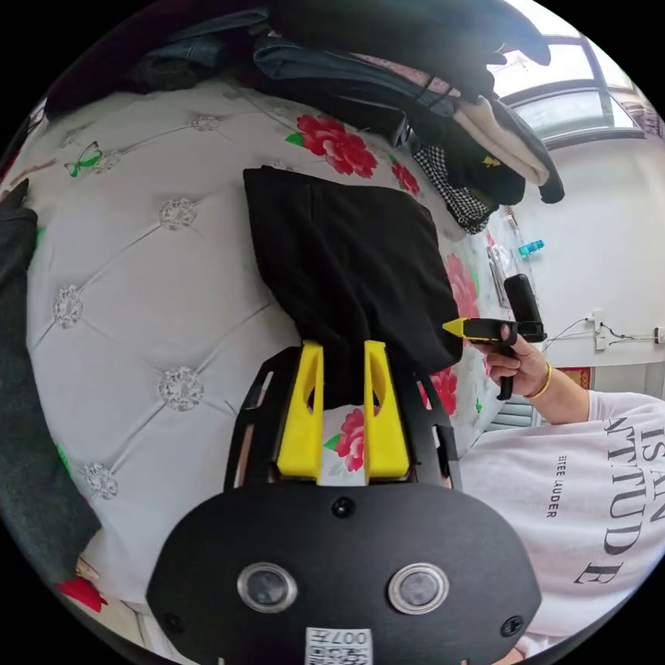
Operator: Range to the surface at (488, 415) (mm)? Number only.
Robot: 420
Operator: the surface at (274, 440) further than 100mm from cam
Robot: no
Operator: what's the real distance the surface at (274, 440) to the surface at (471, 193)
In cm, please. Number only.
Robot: 58.1
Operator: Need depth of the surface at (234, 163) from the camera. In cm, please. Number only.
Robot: 16.0
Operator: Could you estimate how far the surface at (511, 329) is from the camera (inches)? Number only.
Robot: 8.0
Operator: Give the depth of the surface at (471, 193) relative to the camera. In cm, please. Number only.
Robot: 37.0
